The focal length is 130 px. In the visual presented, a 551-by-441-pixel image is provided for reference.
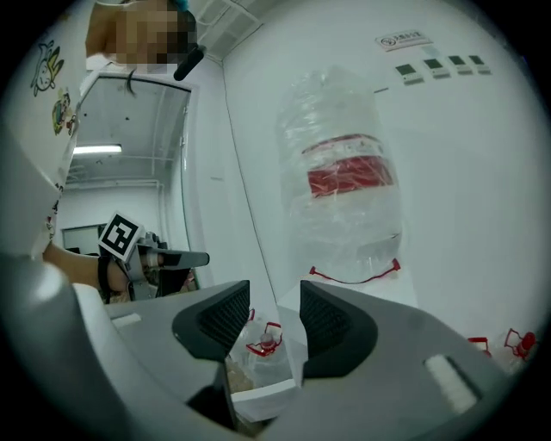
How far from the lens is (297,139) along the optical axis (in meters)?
0.23

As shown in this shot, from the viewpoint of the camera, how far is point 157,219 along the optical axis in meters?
2.96

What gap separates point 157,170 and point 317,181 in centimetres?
428.0

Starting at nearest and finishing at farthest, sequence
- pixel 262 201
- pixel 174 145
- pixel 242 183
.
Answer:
pixel 262 201, pixel 242 183, pixel 174 145

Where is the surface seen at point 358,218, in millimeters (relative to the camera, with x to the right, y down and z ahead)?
(138, -1, 191)

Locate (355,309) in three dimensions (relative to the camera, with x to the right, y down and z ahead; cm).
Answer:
(4.0, 4.5, 5.0)

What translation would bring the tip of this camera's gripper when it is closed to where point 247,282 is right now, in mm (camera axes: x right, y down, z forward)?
(-14, -2, -12)

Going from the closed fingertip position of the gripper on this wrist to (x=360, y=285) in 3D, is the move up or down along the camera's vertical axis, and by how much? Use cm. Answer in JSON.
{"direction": "down", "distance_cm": 9.3}

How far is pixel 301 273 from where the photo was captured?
54.9 cm

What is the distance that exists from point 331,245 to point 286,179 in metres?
0.17

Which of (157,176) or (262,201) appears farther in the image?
(157,176)

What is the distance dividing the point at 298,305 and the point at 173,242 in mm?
3904

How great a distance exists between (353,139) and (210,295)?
0.28 m

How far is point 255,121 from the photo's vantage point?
65.3 cm

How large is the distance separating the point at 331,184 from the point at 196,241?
0.80m

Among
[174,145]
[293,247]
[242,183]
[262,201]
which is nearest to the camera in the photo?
[293,247]

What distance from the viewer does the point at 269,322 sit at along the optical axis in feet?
1.89

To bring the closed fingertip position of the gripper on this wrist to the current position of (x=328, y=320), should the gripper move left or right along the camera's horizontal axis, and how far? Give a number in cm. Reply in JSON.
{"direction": "right", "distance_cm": 3.7}

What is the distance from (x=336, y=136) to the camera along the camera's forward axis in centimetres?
19.0

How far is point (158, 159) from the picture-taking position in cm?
242.8

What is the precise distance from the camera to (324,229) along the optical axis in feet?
0.75

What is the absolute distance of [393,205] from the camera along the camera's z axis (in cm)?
18.3

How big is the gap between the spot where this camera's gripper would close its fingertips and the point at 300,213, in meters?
0.18

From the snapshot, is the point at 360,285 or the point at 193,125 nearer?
the point at 360,285

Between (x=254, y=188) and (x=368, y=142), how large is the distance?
1.924ft

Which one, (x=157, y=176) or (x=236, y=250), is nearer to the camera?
(x=236, y=250)

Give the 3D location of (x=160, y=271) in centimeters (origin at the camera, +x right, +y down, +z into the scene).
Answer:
(-19.0, 8.9, 16.6)
